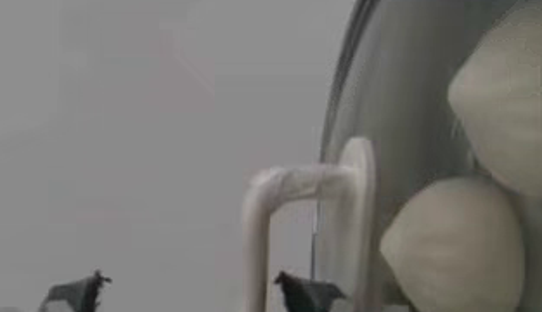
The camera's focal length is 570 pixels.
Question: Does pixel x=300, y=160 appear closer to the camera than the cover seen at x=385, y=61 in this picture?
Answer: no

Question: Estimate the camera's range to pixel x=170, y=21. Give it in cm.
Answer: 52.5 cm

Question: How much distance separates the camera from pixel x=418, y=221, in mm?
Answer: 290 mm

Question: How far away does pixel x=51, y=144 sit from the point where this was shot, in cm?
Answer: 49.5 cm

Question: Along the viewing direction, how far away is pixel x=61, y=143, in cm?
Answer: 49.7 cm

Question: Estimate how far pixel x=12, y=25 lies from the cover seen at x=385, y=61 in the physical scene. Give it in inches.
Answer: 14.4 in

